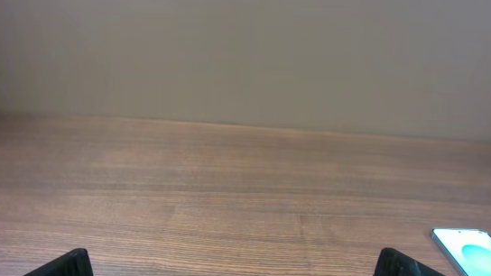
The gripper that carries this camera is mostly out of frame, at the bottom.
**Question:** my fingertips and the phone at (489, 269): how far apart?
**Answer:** 360 mm.

